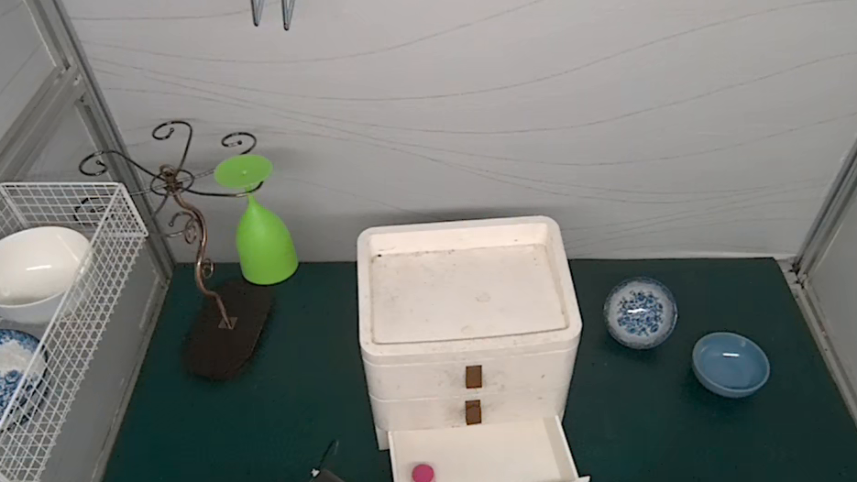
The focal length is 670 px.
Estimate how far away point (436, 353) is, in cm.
80.4
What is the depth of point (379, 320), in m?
0.843
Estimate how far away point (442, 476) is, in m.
0.947
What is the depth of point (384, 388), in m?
0.849
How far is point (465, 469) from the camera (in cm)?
96.3
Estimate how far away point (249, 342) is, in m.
1.101
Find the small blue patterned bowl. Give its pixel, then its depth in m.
(642, 313), 1.143 m
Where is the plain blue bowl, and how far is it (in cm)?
(733, 365), 107.6 cm
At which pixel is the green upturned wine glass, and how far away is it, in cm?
(265, 253), 94.5 cm
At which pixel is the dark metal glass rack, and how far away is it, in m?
(216, 345), 1.101 m
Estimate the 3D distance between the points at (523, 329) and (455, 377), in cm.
10.4
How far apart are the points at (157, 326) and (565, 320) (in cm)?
72.0
